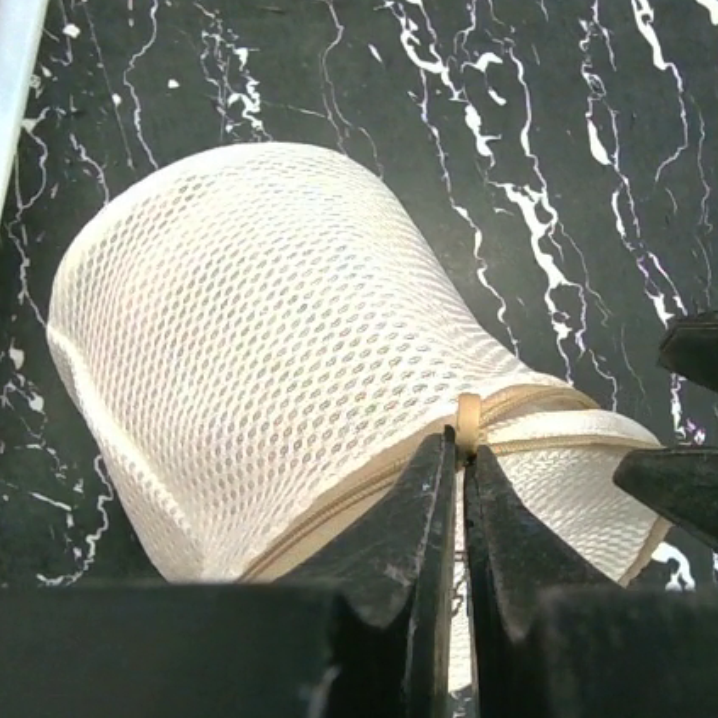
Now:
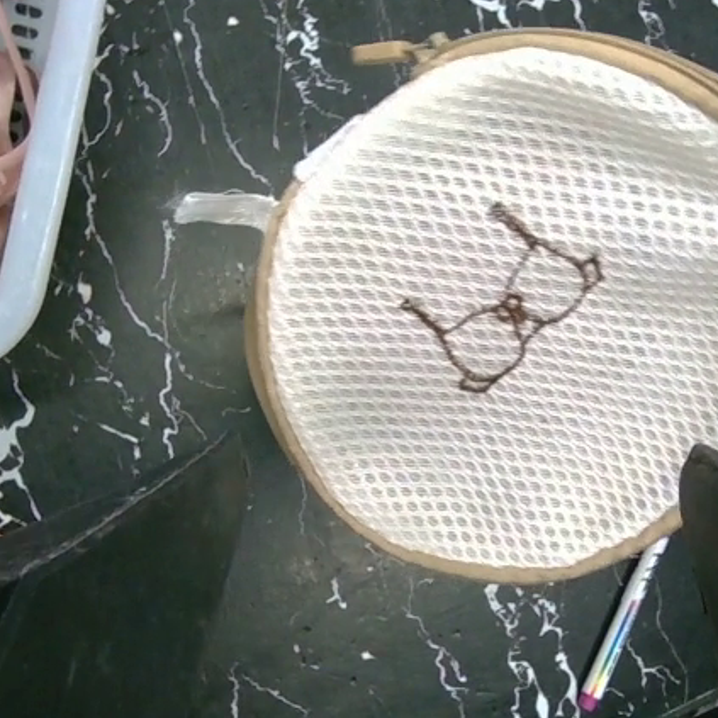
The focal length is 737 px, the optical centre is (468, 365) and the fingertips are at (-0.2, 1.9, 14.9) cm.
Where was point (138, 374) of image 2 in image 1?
[71, 440]
